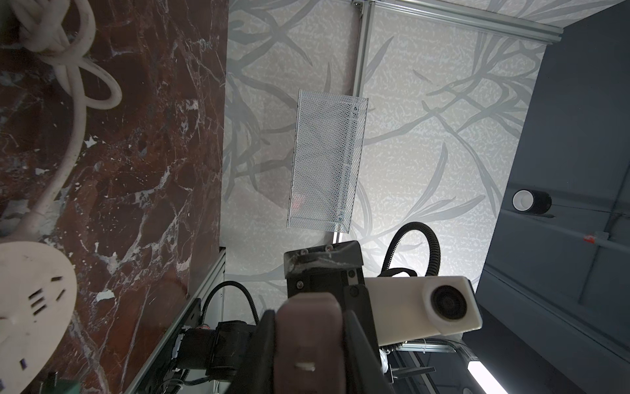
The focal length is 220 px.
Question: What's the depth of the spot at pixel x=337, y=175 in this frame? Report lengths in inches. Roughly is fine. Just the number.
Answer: 27

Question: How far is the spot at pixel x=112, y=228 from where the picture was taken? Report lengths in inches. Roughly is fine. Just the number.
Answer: 10

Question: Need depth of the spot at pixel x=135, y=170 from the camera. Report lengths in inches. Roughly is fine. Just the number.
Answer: 11

